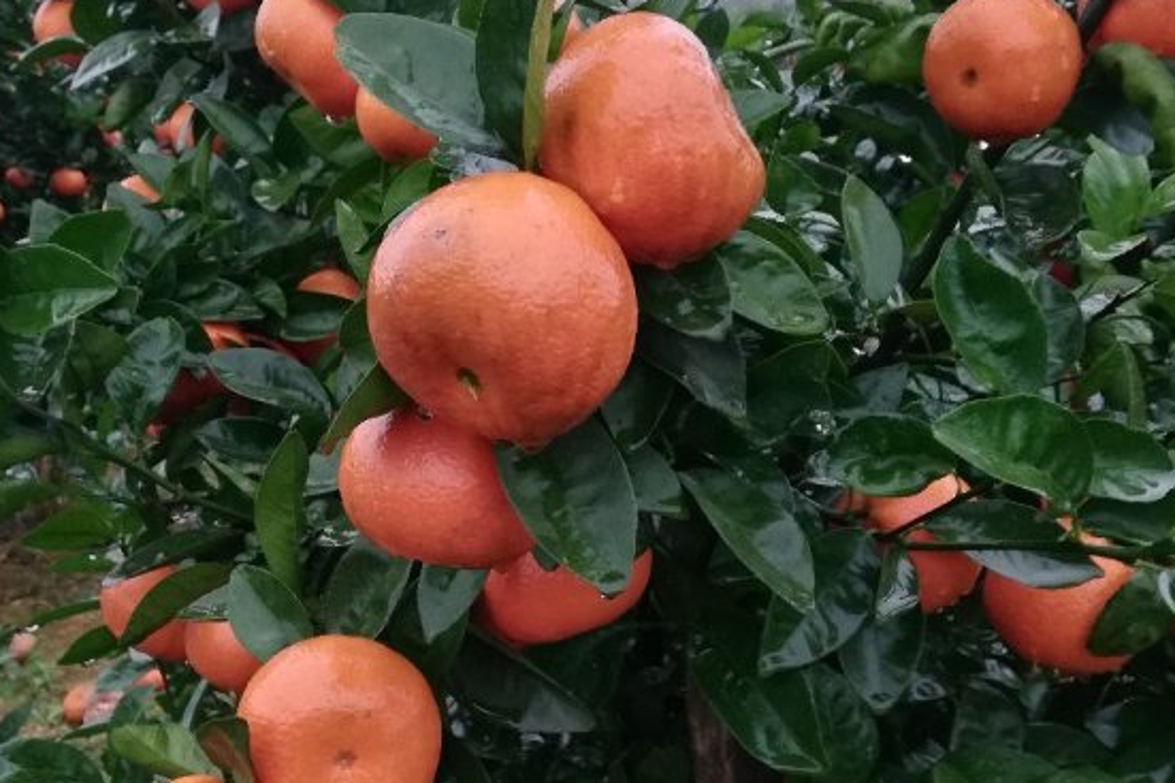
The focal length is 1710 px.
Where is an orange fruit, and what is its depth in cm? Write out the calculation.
Location: (502, 306)
Opposite edges: (399, 216), (602, 400)
Size in pixels = √((602 - 399)² + (400 - 216)²) = 274 px
Actual size ≈ 7.7 cm
Depth = focal length × actual size / size in pixels = 1710 × 7.7 / 274 = 48.1 cm
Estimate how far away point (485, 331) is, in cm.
46.9
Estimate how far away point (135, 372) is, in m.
0.74
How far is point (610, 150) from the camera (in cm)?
49.8
